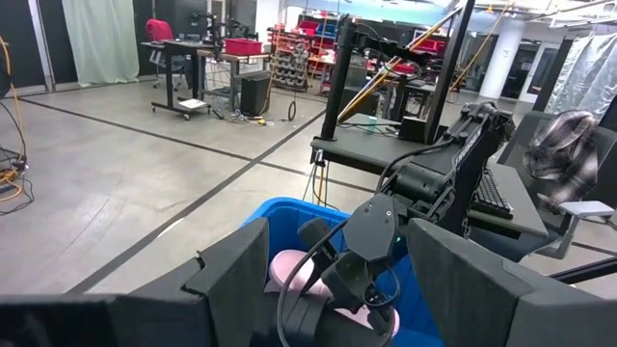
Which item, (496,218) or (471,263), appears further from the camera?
(496,218)

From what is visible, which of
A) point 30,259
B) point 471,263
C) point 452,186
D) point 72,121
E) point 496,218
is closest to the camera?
point 471,263

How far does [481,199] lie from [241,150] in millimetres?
2851

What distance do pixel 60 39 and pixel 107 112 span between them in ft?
4.312

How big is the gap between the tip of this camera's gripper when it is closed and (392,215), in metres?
0.263

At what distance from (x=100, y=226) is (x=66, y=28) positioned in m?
3.722

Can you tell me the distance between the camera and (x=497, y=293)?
0.204 ft

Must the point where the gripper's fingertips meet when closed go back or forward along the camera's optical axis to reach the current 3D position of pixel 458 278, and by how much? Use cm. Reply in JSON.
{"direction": "back", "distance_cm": 3.4}

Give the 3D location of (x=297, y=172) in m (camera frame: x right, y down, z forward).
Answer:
(-0.141, -0.044, 3.182)

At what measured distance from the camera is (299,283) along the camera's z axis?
533mm

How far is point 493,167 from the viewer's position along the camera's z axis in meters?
1.330

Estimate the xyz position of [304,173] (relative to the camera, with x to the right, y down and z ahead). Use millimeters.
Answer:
(-72, -34, 3170)

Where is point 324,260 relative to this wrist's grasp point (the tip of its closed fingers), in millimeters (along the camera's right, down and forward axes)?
(9, 104, 348)

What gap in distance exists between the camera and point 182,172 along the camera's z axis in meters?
2.895

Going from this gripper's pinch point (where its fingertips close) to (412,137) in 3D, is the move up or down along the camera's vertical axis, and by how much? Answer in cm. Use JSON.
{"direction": "up", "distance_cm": 17.4}

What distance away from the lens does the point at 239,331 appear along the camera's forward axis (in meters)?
0.076

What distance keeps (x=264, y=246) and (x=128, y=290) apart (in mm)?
1932

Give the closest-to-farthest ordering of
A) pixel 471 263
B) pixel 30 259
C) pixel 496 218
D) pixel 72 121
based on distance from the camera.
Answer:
pixel 471 263
pixel 496 218
pixel 30 259
pixel 72 121

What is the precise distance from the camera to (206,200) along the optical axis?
2528 millimetres

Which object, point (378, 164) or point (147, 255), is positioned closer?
point (378, 164)

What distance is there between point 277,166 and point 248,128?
3.760 feet

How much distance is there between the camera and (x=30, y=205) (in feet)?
7.202

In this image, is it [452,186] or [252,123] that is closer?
[452,186]

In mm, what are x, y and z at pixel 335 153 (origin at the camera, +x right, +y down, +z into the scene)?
(85, -78, 1073)

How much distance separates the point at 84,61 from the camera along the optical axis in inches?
178.83

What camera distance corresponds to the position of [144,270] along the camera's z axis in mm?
1798

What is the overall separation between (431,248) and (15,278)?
2298mm
